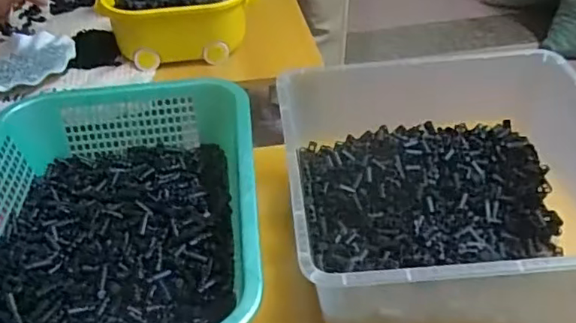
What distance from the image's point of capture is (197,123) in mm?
728

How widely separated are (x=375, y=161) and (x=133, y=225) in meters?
0.262

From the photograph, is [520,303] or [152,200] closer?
[520,303]

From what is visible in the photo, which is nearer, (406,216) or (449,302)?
(449,302)

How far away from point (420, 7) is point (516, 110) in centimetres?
214.2

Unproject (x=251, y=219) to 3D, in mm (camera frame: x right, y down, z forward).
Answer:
(-32, 51, 509)

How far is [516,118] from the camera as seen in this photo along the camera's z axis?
0.666m

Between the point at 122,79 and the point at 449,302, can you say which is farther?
the point at 122,79

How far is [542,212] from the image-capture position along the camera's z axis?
0.615m

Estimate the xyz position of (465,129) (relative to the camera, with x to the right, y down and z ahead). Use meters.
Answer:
(0.199, -0.036, 0.664)

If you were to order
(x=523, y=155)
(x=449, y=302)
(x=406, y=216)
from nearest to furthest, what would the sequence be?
(x=449, y=302)
(x=406, y=216)
(x=523, y=155)

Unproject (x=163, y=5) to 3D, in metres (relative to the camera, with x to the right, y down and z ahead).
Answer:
(-0.192, -0.240, 0.882)

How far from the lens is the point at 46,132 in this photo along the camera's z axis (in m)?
0.701

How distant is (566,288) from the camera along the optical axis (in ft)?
1.718

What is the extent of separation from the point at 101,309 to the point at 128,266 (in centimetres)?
4.7

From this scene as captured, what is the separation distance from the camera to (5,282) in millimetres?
521

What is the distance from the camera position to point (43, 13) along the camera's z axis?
3.592ft

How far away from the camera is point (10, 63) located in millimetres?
932

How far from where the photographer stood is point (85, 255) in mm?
541

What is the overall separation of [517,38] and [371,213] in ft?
5.394

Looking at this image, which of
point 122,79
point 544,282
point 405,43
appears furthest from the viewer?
point 405,43

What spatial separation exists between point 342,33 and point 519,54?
734 mm

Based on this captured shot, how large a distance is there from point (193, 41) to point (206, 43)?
0.81 inches
